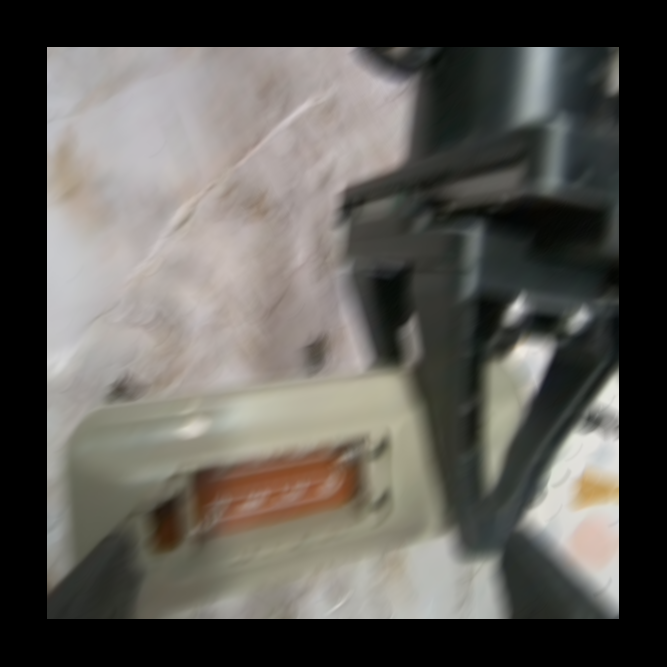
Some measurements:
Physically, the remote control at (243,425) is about 0.089m in length.
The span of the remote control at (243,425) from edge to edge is 0.047m.
